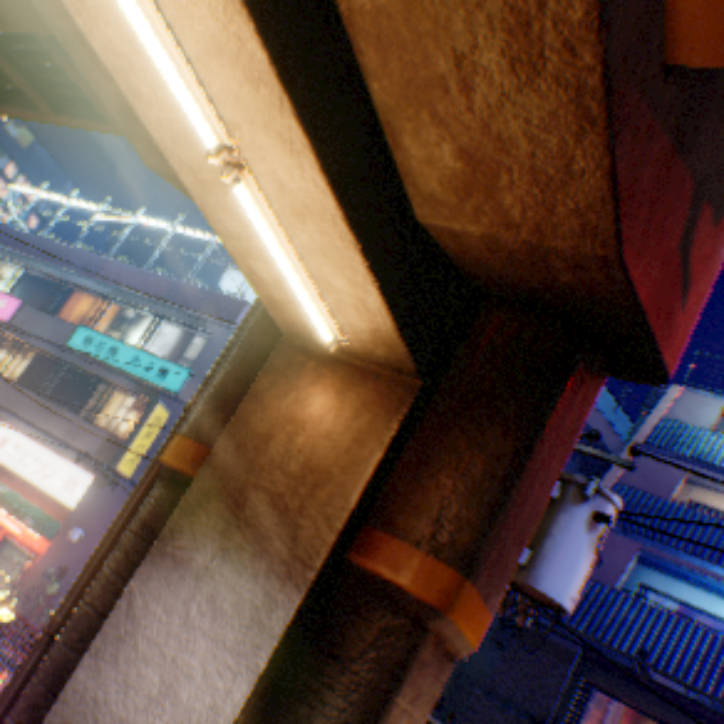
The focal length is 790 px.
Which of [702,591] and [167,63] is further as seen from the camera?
[702,591]

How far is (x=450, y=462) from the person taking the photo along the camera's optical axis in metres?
7.09

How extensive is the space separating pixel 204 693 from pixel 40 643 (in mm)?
2409

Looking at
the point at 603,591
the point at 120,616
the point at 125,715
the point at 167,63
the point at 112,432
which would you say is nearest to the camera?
the point at 167,63

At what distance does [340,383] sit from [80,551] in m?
18.8

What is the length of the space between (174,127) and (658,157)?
3.16 m

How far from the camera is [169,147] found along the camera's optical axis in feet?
18.4

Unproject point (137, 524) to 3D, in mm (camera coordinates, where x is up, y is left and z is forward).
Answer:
(-1621, 2271, 7673)

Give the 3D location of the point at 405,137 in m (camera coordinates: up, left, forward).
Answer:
(1.49, -0.23, 5.38)

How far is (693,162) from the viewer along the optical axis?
6.44m

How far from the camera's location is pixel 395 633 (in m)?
6.58

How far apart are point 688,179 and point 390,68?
108 inches

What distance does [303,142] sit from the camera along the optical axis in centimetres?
479

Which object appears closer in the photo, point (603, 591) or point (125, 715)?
point (125, 715)

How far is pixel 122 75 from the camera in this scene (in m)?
5.03

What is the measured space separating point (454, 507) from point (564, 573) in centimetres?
432

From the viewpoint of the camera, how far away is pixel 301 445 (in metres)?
7.17

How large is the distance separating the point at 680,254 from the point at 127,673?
18.6 feet

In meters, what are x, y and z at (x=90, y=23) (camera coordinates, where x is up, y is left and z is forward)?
(2.13, 1.71, 4.67)

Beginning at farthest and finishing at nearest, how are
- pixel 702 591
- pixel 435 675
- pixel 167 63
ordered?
pixel 702 591 > pixel 435 675 > pixel 167 63

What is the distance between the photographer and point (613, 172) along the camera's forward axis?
488 cm

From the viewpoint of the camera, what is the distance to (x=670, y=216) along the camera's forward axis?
6.36m

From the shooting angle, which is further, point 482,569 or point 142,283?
point 142,283
